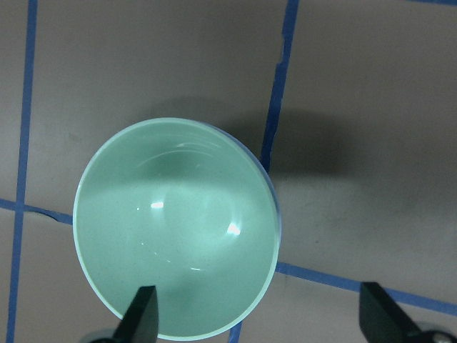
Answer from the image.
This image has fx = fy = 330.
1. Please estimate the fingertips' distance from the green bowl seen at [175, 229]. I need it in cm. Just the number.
14.3
